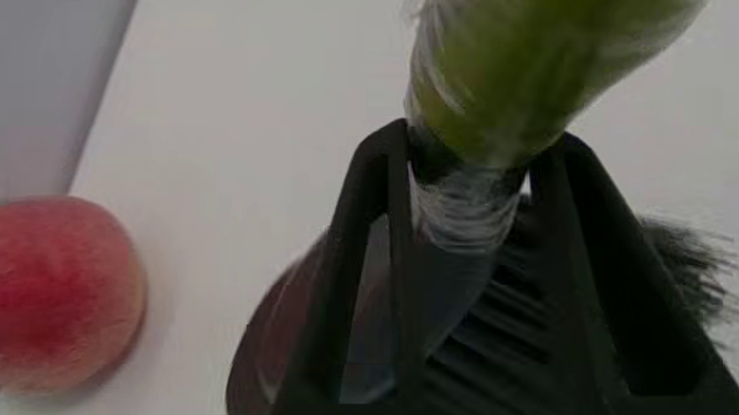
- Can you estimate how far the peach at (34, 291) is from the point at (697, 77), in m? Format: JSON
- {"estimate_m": 0.243}
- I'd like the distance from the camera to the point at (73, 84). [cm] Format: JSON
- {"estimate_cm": 36.2}
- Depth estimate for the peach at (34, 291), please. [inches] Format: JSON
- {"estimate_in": 10.9}
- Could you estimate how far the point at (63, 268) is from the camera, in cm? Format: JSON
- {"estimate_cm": 28.4}
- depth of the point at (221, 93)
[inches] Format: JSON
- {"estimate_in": 14.2}
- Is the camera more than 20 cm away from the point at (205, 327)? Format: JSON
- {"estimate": true}
